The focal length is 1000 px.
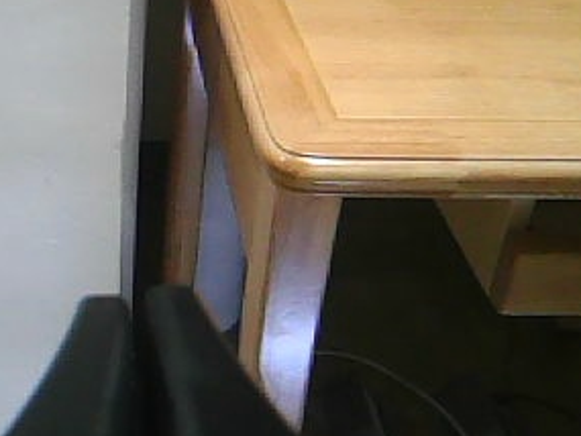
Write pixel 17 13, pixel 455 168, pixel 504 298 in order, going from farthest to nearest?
pixel 17 13 > pixel 504 298 > pixel 455 168

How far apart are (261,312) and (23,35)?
1.018ft

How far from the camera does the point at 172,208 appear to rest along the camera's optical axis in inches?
42.59

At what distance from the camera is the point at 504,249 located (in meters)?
0.618

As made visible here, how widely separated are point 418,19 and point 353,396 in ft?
2.744

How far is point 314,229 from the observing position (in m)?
0.586

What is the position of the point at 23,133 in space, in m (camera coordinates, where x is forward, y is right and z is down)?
(0.819, -0.221, -0.069)

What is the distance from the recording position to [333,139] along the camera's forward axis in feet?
1.826

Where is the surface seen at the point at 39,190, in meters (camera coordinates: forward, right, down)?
(0.856, -0.215, -0.022)

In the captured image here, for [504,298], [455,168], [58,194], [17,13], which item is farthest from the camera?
[58,194]

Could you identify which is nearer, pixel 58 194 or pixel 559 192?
pixel 559 192

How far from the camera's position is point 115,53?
79.1 centimetres

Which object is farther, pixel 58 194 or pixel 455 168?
pixel 58 194

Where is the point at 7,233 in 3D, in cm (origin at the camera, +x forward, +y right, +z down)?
(87.6, -24.9, 1.6)

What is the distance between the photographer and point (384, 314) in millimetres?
1593

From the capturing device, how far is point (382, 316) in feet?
5.210

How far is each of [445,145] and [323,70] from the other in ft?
0.319

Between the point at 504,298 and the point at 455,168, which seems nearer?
the point at 455,168

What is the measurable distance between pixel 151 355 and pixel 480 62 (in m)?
0.575

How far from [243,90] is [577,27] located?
24.8cm

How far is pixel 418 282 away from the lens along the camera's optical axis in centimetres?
166.2

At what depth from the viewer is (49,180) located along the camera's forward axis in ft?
2.795

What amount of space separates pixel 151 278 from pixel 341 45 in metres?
0.591
